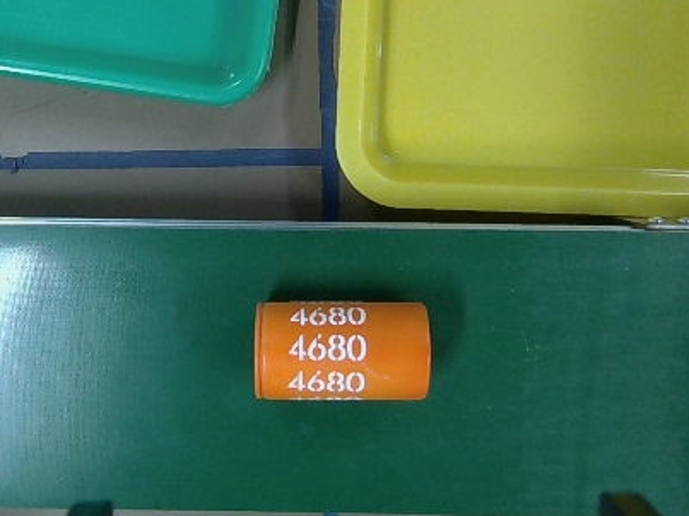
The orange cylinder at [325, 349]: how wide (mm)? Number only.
44
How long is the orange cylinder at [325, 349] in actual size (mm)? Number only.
81
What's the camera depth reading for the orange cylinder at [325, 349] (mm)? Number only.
366
